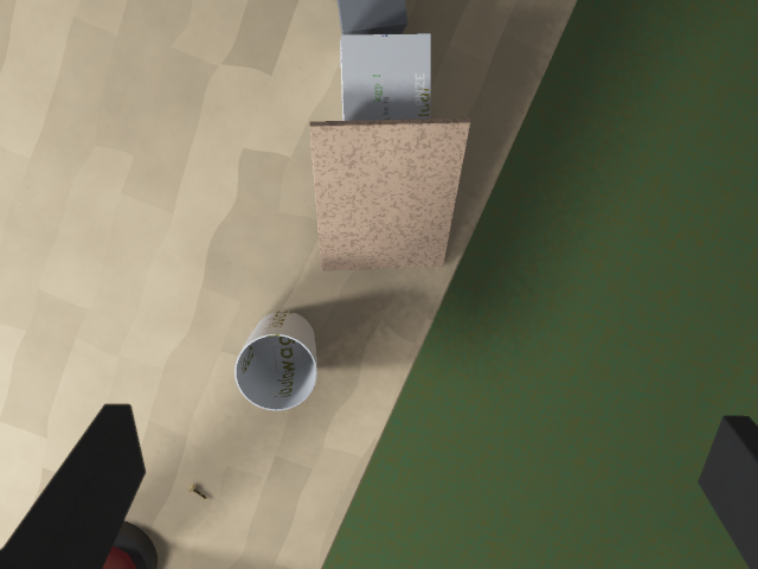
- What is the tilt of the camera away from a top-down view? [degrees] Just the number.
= 14
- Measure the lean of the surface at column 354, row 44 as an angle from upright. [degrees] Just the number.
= 90
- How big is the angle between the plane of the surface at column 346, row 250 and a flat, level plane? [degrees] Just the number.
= 41
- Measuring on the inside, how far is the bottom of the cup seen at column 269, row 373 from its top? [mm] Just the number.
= 68
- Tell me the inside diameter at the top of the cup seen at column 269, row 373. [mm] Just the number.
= 60
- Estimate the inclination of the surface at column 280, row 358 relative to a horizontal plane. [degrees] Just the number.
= 0
